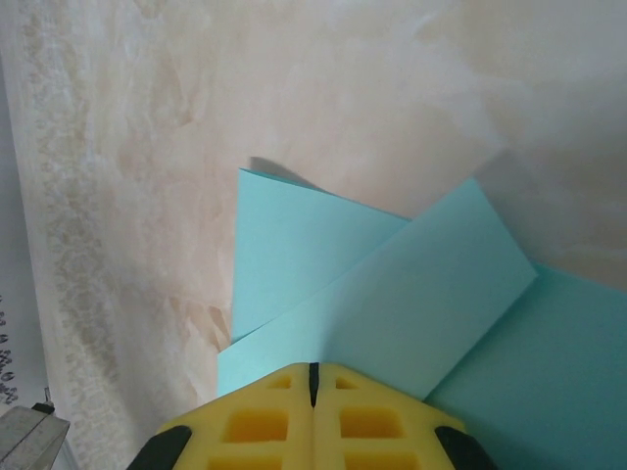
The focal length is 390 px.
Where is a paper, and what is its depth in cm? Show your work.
Location: (404, 315)
Edges: (340, 278), (423, 397)
Apparent span = sqrt((423 - 340)^2 + (397 - 278)^2) = 145 px
Physical span: about 2.9 cm
Distance from the camera = focal length * physical span / apparent span = 390 * 2.9 / 145 = 7.8 cm
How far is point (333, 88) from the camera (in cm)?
8.3
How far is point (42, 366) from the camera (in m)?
0.570
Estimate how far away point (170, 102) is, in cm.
14.0
